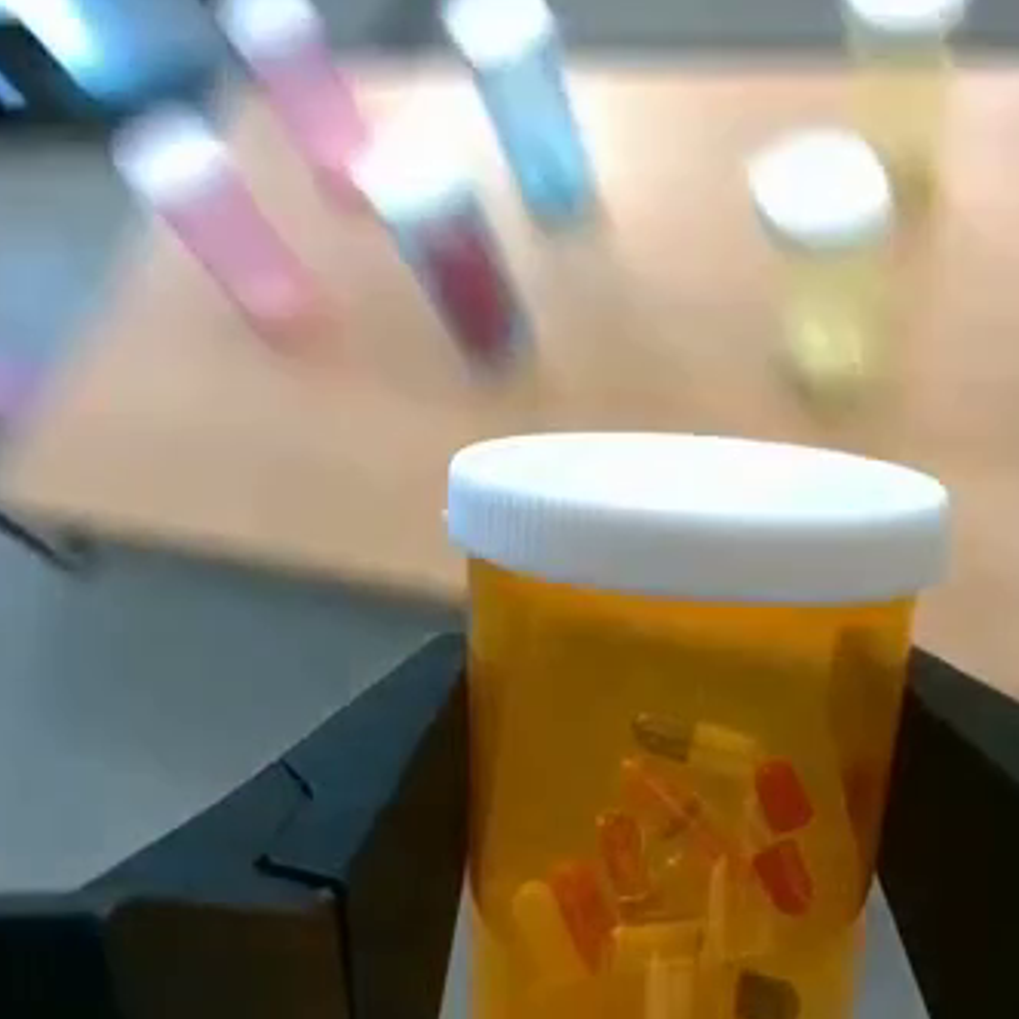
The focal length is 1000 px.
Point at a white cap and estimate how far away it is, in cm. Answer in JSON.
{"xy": [695, 517], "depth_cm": 7.3}
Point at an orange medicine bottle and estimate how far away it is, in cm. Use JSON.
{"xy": [679, 774], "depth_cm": 7.8}
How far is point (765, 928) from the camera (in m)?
0.082
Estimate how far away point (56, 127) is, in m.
0.471
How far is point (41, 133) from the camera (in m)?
0.474
